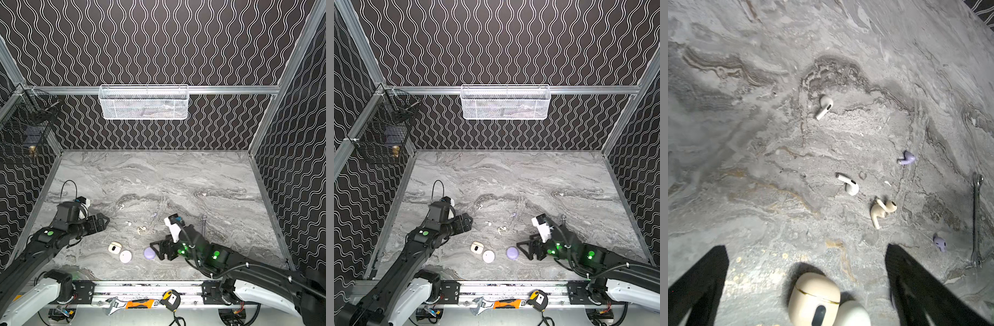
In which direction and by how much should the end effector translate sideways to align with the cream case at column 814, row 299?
7 mm right
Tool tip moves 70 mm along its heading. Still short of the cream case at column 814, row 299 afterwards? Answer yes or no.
no
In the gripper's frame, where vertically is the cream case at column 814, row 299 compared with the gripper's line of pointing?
109 mm down
